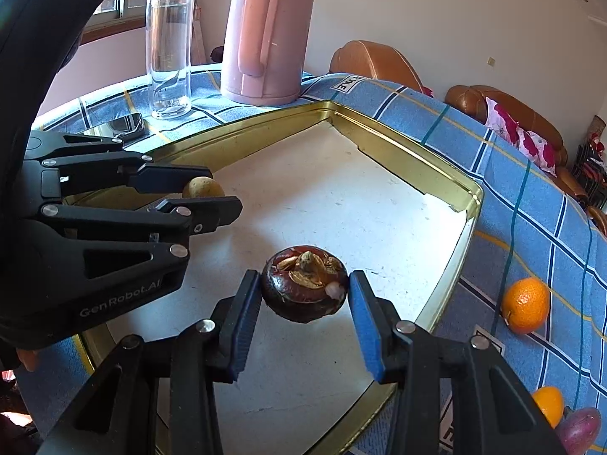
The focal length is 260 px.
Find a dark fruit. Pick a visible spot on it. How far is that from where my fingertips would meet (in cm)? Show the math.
Where the fingertips would meet: pixel (305, 281), depth ≈ 12.9 cm
Dark fruit: pixel (305, 289), depth ≈ 10.4 cm
Ahead = object depth - fingertip depth = 10.4 - 12.9 = -2.5 cm
Right of the fingertips ≈ 0.0 cm
Down from the fingertips ≈ -0.4 cm
Total distance = √(ahead² + right² + down²) = √((-2.5)² + 0.0² + (-0.4)²) = 2.5 cm
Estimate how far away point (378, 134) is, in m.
0.257
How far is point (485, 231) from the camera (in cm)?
22.3
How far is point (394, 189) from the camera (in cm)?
24.3
